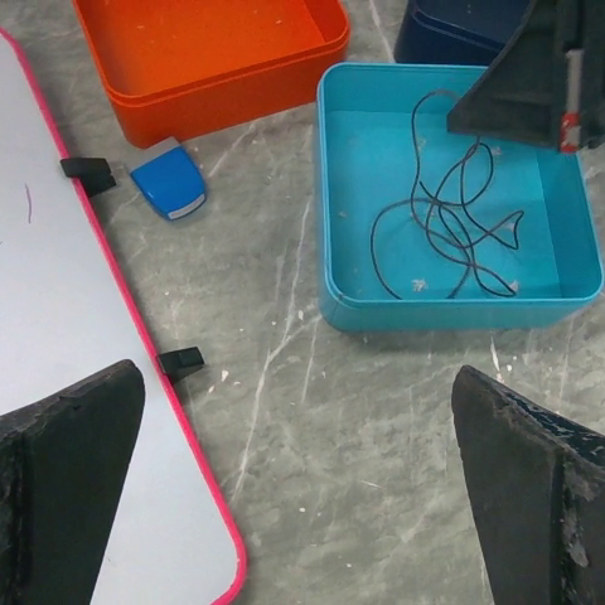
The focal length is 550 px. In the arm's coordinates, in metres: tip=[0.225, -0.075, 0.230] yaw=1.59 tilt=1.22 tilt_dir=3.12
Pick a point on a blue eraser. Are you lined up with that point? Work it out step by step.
Blue eraser: pixel (169, 182)
Spot straight below the gripper: (276, 441)
Error right in the image ≈ -0.083 m
Error up in the image ≈ 0.178 m
Image right, in the arm's axes = (cos(yaw), sin(yaw)) = (cos(1.59), sin(1.59)) = (-0.019, 1.000)
Image up, in the arm's axes = (-sin(yaw), cos(yaw)) = (-1.000, -0.019)
Move = error right * image right + error up * image up = -0.083 * (-0.019, 1.000) + 0.178 * (-1.000, -0.019) = (-0.176, -0.086) m
Target = tip + move = (0.225, -0.075) + (-0.176, -0.086) = (0.049, -0.161) m
Distance to move = sqrt((-0.176)^2 + (-0.086)^2) = 0.196 m
Lined up (within 0.02 m)? 0.196 >= 0.02, so no
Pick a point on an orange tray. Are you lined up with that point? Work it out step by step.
Orange tray: pixel (180, 93)
Spot straight below the gripper: (276, 441)
Error right in the image ≈ -0.075 m
Error up in the image ≈ 0.228 m
Image right, in the arm's axes = (cos(yaw), sin(yaw)) = (cos(1.59), sin(1.59)) = (-0.019, 1.000)
Image up, in the arm's axes = (-sin(yaw), cos(yaw)) = (-1.000, -0.019)
Move = error right * image right + error up * image up = -0.075 * (-0.019, 1.000) + 0.228 * (-1.000, -0.019) = (-0.227, -0.079) m
Target = tip + move = (0.225, -0.075) + (-0.227, -0.079) = (-0.002, -0.154) m
Distance to move = sqrt((-0.227)^2 + (-0.079)^2) = 0.240 m
Lined up (within 0.02 m)? 0.240 >= 0.02, so no
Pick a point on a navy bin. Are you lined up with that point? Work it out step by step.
Navy bin: pixel (455, 32)
Spot straight below the gripper: (276, 441)
Error right in the image ≈ 0.124 m
Error up in the image ≈ 0.297 m
Image right, in the arm's axes = (cos(yaw), sin(yaw)) = (cos(1.59), sin(1.59)) = (-0.019, 1.000)
Image up, in the arm's axes = (-sin(yaw), cos(yaw)) = (-1.000, -0.019)
Move = error right * image right + error up * image up = 0.124 * (-0.019, 1.000) + 0.297 * (-1.000, -0.019) = (-0.299, 0.118) m
Target = tip + move = (0.225, -0.075) + (-0.299, 0.118) = (-0.074, 0.043) m
Distance to move = sqrt((-0.299)^2 + 0.118^2) = 0.321 m
Lined up (within 0.02 m)? 0.321 >= 0.02, so no
